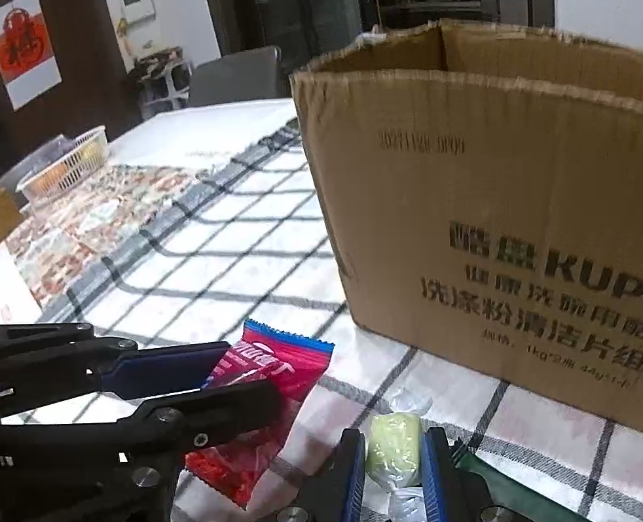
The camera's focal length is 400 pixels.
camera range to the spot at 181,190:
0.509 metres
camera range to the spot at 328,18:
1.789 metres
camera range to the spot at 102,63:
1.825 metres
